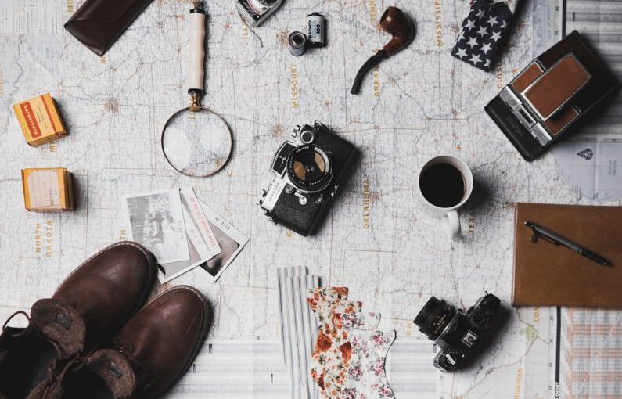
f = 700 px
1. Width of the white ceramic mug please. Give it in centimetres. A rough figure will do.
7 cm
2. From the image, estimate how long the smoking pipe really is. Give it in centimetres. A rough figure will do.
14 cm
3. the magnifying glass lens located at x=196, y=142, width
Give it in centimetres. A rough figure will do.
10 cm
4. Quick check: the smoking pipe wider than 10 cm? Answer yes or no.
no
